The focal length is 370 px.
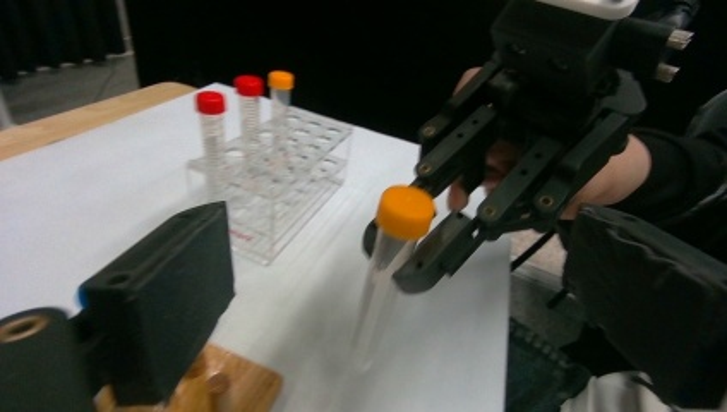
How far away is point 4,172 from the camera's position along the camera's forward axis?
0.35m

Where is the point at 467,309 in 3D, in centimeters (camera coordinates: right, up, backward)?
(8.7, -8.6, -31.2)

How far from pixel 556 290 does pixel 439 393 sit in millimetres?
1194

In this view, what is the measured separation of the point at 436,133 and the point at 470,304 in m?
0.19

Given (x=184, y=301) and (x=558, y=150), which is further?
(x=558, y=150)

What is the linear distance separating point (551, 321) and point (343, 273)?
1067mm

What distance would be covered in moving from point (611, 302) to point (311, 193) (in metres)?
0.34

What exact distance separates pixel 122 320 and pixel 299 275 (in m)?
0.26

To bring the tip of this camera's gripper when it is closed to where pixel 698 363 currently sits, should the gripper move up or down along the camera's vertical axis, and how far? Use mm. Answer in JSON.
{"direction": "down", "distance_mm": 16}

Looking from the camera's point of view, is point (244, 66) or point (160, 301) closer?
point (160, 301)

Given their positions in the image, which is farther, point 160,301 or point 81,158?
point 81,158

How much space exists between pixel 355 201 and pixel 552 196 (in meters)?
0.28

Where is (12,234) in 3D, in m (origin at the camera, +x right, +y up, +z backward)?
(-0.280, -0.022, -0.295)

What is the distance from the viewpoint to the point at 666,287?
0.201ft

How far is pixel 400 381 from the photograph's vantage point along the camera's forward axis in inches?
9.88

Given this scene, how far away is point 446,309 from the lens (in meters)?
0.31

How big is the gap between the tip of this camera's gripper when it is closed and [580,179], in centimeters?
8.9

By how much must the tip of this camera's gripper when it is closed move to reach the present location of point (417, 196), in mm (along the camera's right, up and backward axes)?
(11, 11, -30)

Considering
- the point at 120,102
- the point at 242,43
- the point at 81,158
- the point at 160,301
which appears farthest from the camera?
the point at 242,43

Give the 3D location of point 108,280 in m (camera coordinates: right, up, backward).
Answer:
(-0.043, -0.012, -0.062)

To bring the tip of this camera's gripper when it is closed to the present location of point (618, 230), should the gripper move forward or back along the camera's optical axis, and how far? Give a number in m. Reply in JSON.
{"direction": "back", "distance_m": 0.043}

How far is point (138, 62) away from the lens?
1.36m

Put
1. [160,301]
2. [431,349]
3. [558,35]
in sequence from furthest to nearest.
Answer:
[431,349] > [558,35] > [160,301]

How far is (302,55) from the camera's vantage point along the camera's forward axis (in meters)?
1.03

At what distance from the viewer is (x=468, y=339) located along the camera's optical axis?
289 mm

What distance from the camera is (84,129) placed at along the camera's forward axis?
47.5 cm

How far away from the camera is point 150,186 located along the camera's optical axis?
0.37 m
